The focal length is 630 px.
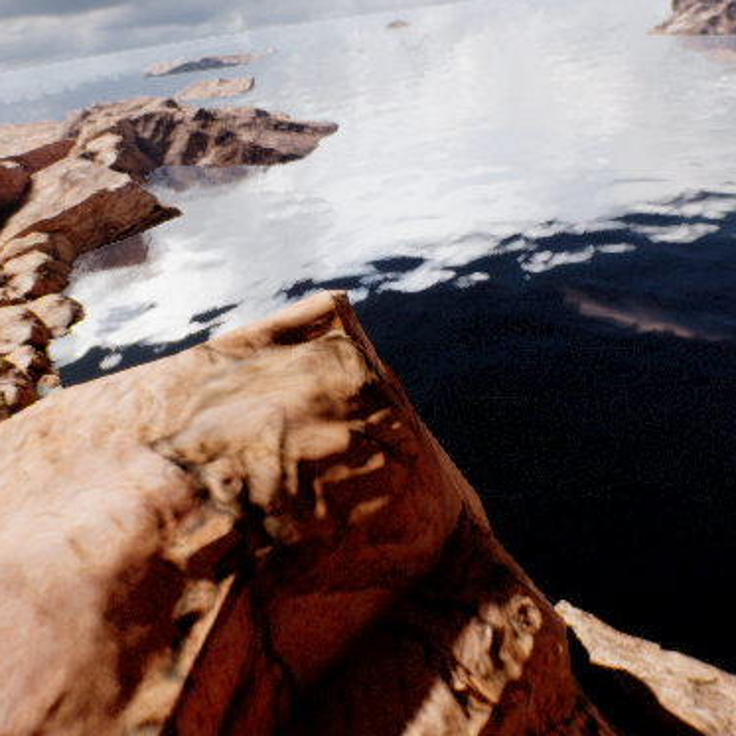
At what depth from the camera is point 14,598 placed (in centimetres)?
1054

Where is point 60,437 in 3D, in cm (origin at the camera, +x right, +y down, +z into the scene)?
(-736, 159, 1497)

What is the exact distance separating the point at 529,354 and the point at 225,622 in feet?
138

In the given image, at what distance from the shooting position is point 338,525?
14070 millimetres

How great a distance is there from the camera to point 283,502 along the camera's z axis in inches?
542

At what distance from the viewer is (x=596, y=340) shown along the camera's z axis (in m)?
51.3

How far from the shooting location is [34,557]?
1105 centimetres

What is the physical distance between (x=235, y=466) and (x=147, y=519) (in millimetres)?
2228

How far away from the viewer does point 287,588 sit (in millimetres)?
13166

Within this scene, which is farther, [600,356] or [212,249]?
[212,249]

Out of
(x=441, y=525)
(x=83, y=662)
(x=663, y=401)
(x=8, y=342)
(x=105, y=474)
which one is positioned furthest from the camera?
(x=8, y=342)

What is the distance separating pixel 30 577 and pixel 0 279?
221 ft

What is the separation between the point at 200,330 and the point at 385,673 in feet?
161

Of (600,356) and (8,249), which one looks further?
(8,249)

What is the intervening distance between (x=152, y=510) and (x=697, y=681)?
85.5 feet

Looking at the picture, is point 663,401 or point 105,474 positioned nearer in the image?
point 105,474

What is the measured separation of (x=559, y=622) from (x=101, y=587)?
36.6ft

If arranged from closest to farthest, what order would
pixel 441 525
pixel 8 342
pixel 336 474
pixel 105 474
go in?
1. pixel 105 474
2. pixel 336 474
3. pixel 441 525
4. pixel 8 342

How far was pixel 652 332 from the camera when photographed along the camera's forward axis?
5147 cm

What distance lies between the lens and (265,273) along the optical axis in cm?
6859

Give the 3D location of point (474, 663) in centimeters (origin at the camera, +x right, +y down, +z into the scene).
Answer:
(215, 604, 1436)

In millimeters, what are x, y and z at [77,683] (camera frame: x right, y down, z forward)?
(-4473, 4748, 10184)

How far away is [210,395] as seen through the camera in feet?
52.1
